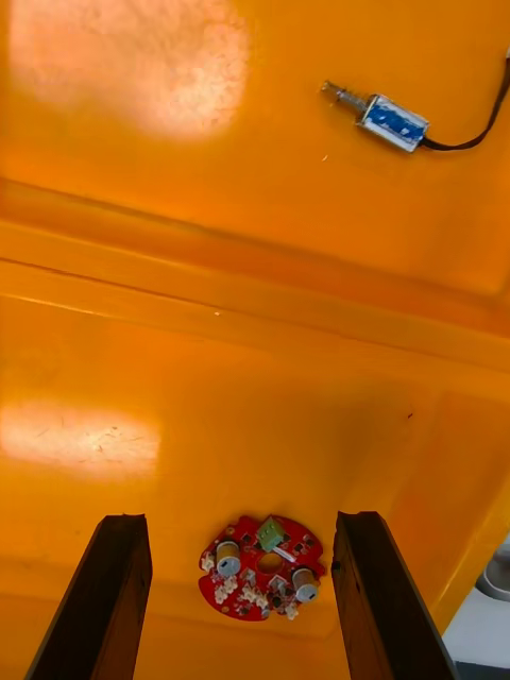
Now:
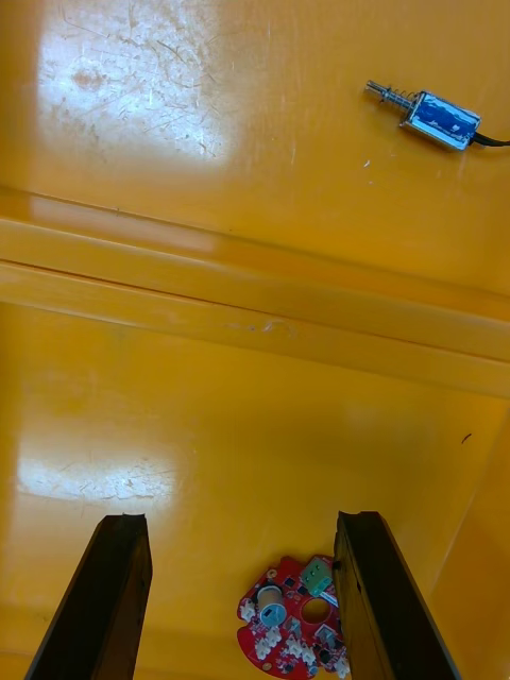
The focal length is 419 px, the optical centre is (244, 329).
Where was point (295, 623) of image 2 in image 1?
[251, 573]
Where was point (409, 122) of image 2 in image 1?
[362, 123]
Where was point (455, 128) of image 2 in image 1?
[405, 131]
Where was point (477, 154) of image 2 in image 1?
[425, 155]
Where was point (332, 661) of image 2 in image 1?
[283, 605]
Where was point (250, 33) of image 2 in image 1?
[212, 27]
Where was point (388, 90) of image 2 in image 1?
[343, 91]
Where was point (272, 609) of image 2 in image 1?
[228, 561]
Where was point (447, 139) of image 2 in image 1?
[398, 141]
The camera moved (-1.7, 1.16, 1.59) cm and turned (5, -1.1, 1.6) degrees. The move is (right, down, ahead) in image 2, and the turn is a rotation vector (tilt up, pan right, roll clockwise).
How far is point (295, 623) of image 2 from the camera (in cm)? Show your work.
Same point in image 1: (251, 573)
Lens distortion: small
Without the rotation = (251, 573) rotated by (-5, 1.1, -1.6) degrees = (267, 624)
Parallax in x = 267 - 295 = -28 px
Pixels from centre = 267 - 244 = 23 px
Depth = (focal length · move right - pixels from centre · move ahead) / parallax = (419 · (-1.7) - 23 · 1.59) / (-28) = (-712.3 - 36.57) / (-28) = -748.87 / (-28) = 26.7 cm
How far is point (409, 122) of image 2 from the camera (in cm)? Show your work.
Same point in image 1: (362, 123)
Lens distortion: small
Without the rotation = (362, 123) rotated by (-5, 1.1, -1.6) degrees = (361, 163)
Parallax in x = 361 - 409 = -48 px
Pixels from centre = 361 - 244 = 117 px
Depth = (focal length · move right - pixels from centre · move ahead) / parallax = (419 · (-1.7) - 117 · 1.59) / (-48) = (-712.3 - 186.03) / (-48) = -898.33 / (-48) = 18.7 cm
